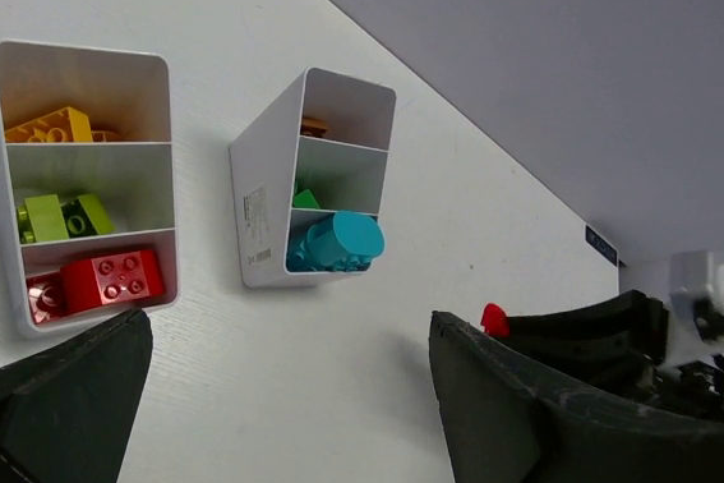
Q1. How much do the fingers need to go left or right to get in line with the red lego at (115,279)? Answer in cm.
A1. left 12.0cm

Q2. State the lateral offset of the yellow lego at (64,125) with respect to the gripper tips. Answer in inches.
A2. left 6.0in

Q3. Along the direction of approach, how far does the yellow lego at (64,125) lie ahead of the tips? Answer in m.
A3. ~0.190m

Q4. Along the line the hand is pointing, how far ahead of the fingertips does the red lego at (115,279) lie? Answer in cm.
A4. ~11.7cm

